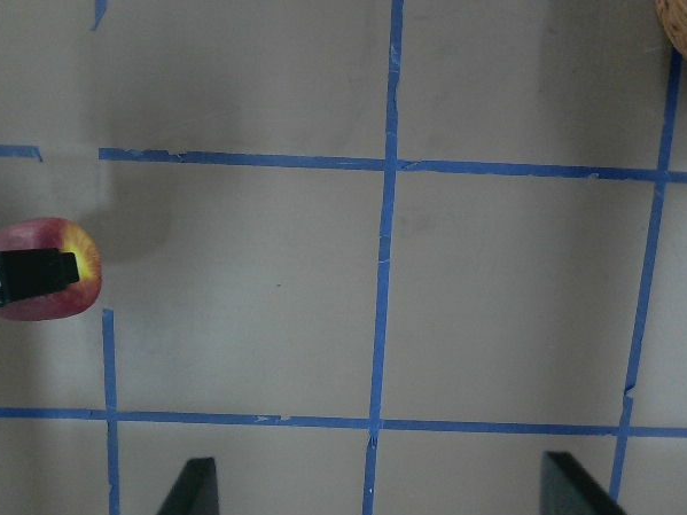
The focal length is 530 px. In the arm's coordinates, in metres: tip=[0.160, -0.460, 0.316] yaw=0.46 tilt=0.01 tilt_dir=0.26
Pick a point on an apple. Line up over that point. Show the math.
Apple: at (60, 234)
Spot straight below the gripper: (347, 299)
Offset right in the picture ≈ -0.206 m
Offset up in the picture ≈ 0.066 m
Picture right, in the arm's axes = (cos(yaw), sin(yaw)) = (cos(0.46), sin(0.46)) = (0.896, 0.444)
Picture up, in the arm's axes = (-sin(yaw), cos(yaw)) = (-0.444, 0.896)
Move = offset right × picture right + offset up × picture up = -0.206 × (0.896, 0.444) + 0.066 × (-0.444, 0.896) = (-0.214, -0.032) m
Target = tip + move = (0.160, -0.460) + (-0.214, -0.032) = (-0.054, -0.492) m
Length of the move = √((-0.214)² + (-0.032)²) = 0.216 m
Lined up to begin with (within 0.02 m)? 0.216 ≥ 0.02, so no
